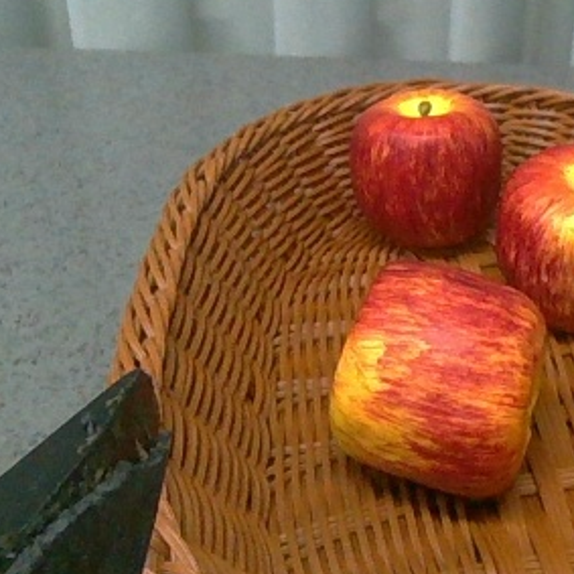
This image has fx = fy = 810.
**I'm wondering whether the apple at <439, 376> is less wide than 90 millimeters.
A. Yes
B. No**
A

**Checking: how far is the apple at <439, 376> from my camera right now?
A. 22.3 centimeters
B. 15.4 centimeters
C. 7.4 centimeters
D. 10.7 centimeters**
A

